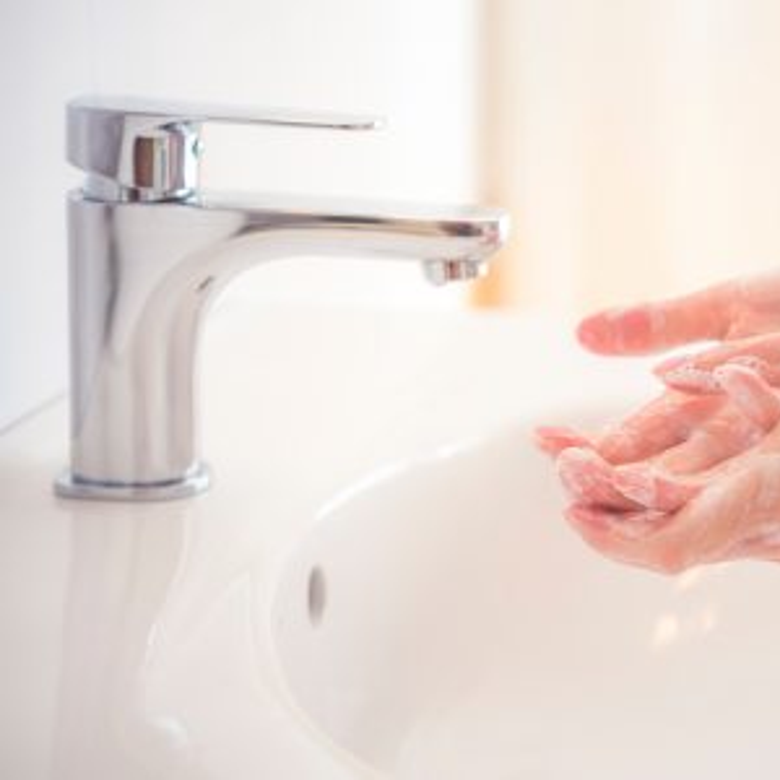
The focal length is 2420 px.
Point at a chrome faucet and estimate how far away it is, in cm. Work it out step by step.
Location: (188, 266)
Opposite edges: (58, 479), (375, 120)
Apparent size = √((375 - 58)² + (479 - 120)²) = 479 px
Physical size ≈ 16.4 cm
Distance = focal length · physical size / apparent size = 2420 · 16.4 / 479 = 82.9 cm
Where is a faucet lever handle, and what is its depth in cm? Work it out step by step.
Location: (165, 141)
Opposite edges: (68, 154), (378, 118)
Apparent size = √((378 - 68)² + (154 - 118)²) = 312 px
Physical size ≈ 10.4 cm
Distance = focal length · physical size / apparent size = 2420 · 10.4 / 312 = 80.7 cm
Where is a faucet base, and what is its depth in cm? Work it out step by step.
Location: (133, 490)
Opposite edges: (53, 490), (209, 484)
Apparent size = √((209 - 53)² + (490 - 484)²) = 156 px
Physical size ≈ 5.5 cm
Distance = focal length · physical size / apparent size = 2420 · 5.5 / 156 = 85.3 cm
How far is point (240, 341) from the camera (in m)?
1.056
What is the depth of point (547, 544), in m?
0.987
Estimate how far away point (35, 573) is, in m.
0.782
